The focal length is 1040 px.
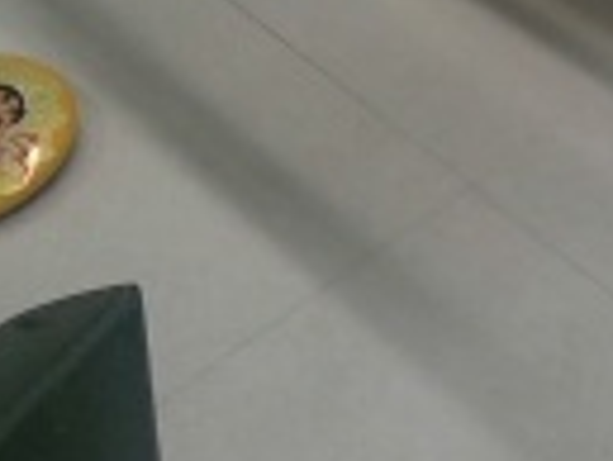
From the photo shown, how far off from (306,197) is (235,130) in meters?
0.022

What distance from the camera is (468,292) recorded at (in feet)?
0.551

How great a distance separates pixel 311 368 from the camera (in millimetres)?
163

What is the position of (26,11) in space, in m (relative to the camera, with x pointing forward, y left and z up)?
(0.230, 0.056, 0.045)

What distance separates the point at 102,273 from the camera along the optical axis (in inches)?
7.10

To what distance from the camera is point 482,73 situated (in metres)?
0.201

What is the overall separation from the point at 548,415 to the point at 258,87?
90mm

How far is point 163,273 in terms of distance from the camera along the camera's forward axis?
17.9 centimetres

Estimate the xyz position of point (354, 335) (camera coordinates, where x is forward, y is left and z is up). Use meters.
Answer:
(0.166, -0.008, -0.017)

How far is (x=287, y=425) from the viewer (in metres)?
0.157

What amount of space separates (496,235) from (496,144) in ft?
0.070

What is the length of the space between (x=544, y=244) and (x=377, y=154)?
36 millimetres

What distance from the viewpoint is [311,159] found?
19.2 cm

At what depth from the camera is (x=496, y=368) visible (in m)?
0.158

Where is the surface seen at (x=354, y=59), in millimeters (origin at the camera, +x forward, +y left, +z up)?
(208, -10, 34)

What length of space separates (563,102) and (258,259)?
65 mm

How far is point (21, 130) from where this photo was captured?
0.196 m
